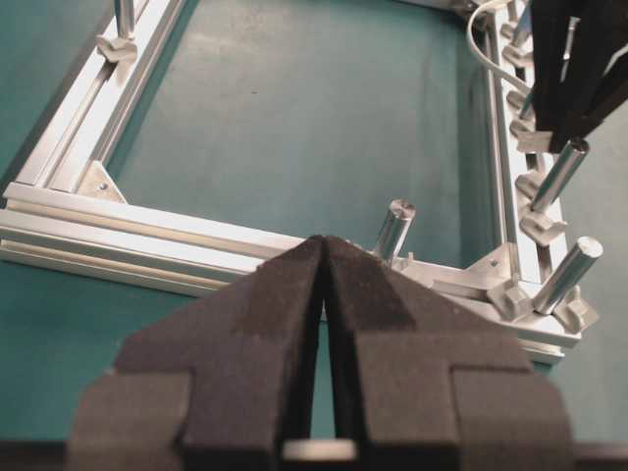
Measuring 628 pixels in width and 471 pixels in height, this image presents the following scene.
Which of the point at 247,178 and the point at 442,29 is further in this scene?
the point at 442,29

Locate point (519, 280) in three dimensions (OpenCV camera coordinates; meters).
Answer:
(0.114, 0.026, 0.330)

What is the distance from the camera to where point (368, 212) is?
38.0 cm

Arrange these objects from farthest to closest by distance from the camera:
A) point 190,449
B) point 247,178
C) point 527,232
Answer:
point 247,178 > point 527,232 > point 190,449

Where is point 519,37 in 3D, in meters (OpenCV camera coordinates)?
(0.158, -0.142, 0.458)

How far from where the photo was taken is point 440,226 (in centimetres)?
38.1

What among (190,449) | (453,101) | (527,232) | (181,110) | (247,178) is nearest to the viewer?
(190,449)

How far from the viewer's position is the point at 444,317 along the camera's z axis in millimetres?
89

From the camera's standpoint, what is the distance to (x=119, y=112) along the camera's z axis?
1.244ft

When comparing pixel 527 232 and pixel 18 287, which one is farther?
pixel 527 232

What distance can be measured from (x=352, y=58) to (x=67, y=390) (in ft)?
1.040

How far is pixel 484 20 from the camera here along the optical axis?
510 mm

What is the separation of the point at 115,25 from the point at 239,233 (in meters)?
0.190

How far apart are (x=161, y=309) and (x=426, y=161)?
20.3 cm

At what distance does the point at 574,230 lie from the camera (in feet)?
1.309

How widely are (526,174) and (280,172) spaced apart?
0.151 m

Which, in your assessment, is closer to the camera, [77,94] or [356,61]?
[77,94]

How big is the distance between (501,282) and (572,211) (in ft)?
0.386

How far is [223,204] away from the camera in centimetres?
36.6

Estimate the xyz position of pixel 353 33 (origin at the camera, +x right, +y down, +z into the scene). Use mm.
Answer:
(40, -158, 498)

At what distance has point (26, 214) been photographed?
31.1 centimetres

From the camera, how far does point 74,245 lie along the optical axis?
308mm

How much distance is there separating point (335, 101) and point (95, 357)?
24.3 cm
